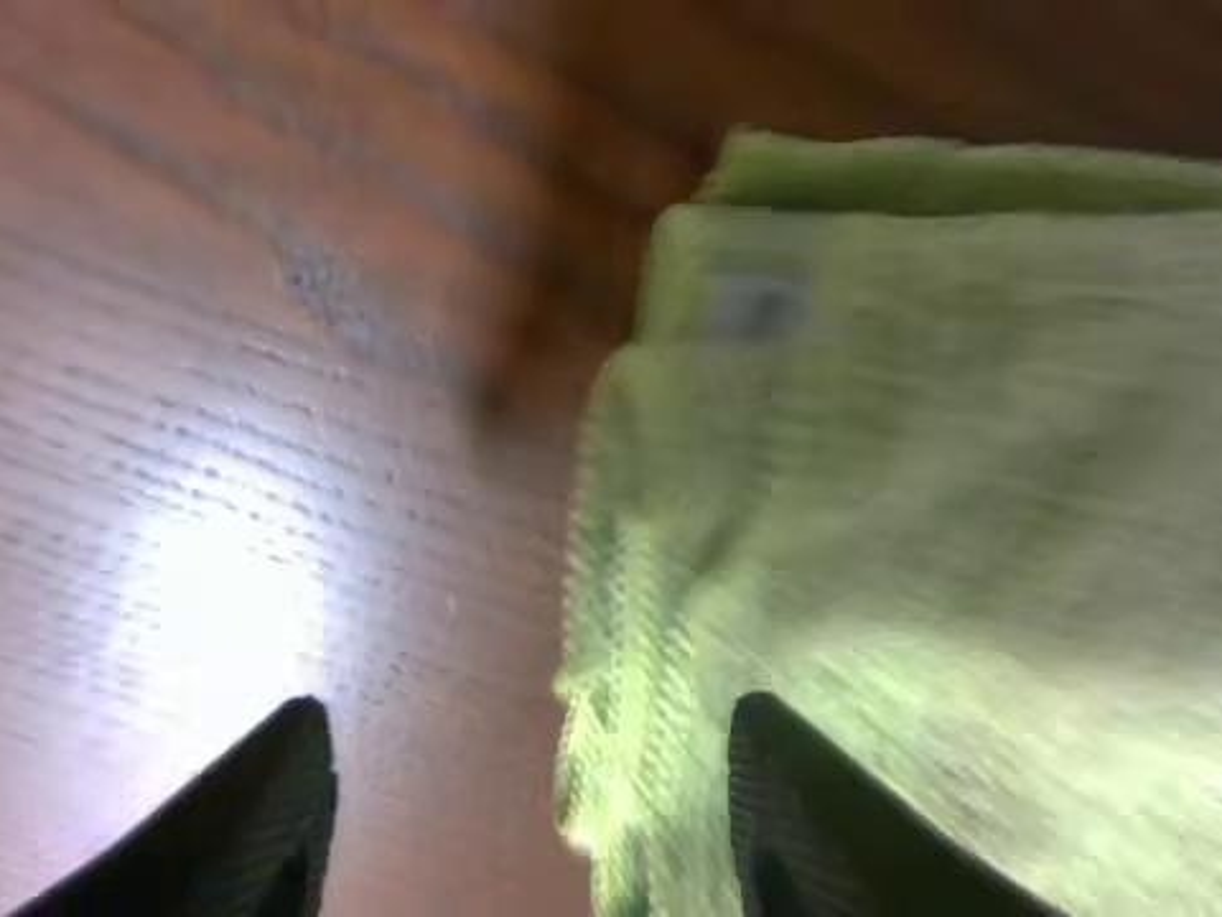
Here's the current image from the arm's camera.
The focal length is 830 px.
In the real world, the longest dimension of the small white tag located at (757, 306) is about 14mm.
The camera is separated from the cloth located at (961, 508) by 115mm.
